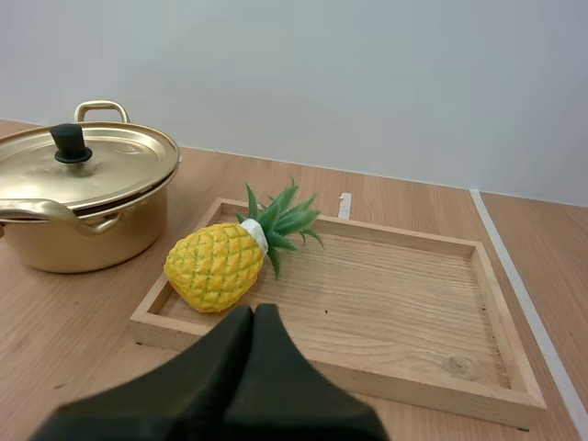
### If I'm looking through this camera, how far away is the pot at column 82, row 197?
About 25.9 centimetres.

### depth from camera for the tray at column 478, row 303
About 29.2 centimetres.

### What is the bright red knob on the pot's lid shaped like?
The knob on the lid is black, not red, and it is shaped like a short cylinder that narrows above its base.

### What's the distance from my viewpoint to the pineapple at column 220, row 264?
About 23.4 centimetres.

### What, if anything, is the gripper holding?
Nothing visible

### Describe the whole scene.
A shallow wooden tray sits on a wood-grain tabletop with a yellow toy-like pineapple with green leaves in its left part. To the left of the tray is a gold-colored metal pot with its lid on, and a plain pale wall is behind the table. A dark, blurry gripper shows at the bottom of the view.

